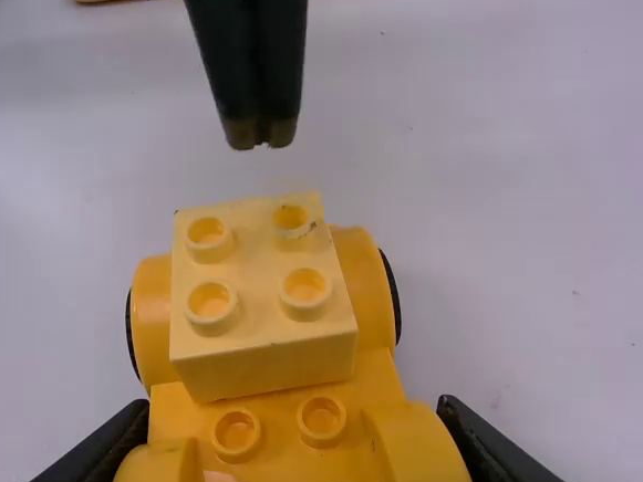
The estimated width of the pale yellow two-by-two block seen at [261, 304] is 0.03 m.
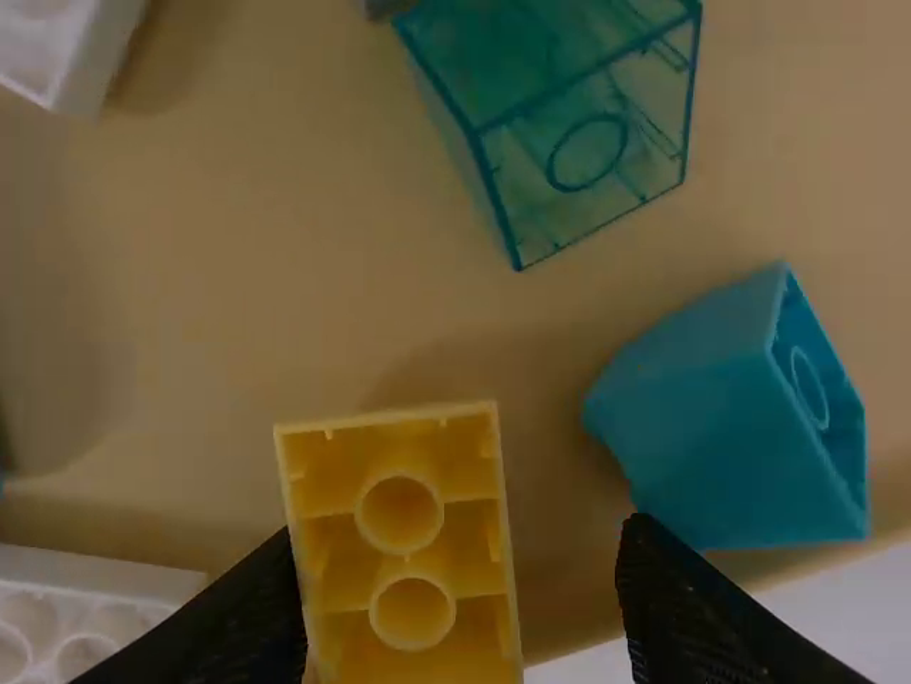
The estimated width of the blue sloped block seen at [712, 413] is 0.04 m.
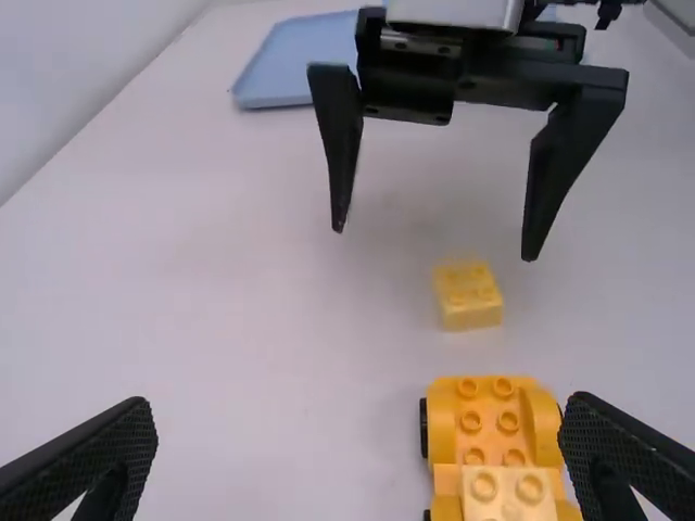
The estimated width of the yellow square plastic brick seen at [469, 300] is 0.03 m.
